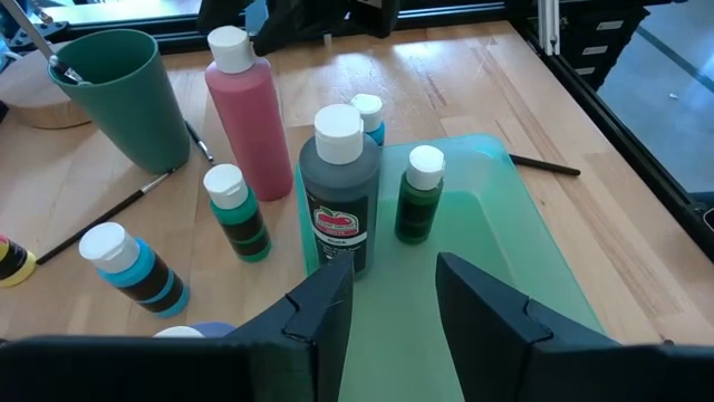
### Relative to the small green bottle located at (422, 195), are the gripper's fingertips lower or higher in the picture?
In the picture, the gripper's fingertips appear lower than the small green bottle located at (422, 195).

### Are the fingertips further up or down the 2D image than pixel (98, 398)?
In the 2D image, the fingertips appear further up.

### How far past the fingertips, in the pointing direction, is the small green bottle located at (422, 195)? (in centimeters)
16.9cm or so.

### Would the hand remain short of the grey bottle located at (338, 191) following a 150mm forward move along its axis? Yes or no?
no

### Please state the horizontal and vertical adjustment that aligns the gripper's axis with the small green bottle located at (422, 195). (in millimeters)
Move the gripper 37mm right and 34mm down.

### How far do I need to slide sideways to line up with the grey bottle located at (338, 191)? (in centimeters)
Should be 2.3cm left.

